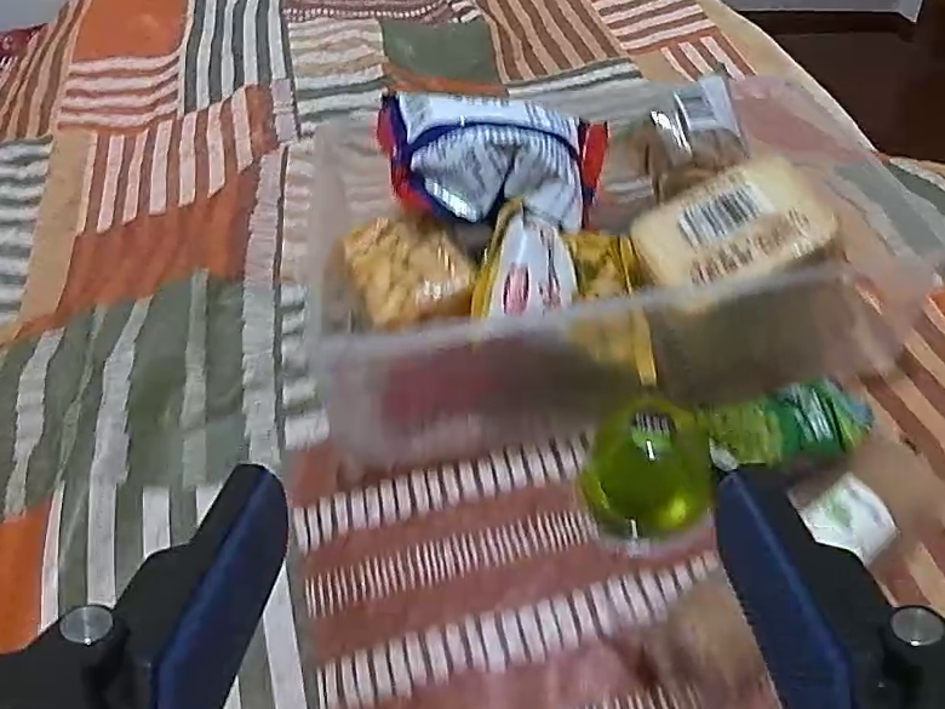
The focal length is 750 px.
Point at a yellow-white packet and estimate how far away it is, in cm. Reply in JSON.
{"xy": [533, 270], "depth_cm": 26.9}
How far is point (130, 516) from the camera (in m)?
0.267
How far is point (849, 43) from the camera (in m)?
2.095
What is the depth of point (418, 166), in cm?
31.6
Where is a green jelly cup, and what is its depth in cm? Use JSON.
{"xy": [651, 474], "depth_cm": 24.5}
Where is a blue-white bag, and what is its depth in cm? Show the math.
Position in the image: (492, 153)
Edges: (390, 156), (585, 171)
Apparent size = √((585 − 390)² + (171 − 156)²) = 196 px
True size ≈ 8.5 cm
Depth = focal length × true size / apparent size = 750 × 8.5 / 196 = 32.5 cm
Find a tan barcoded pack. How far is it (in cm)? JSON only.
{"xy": [732, 226], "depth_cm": 27.7}
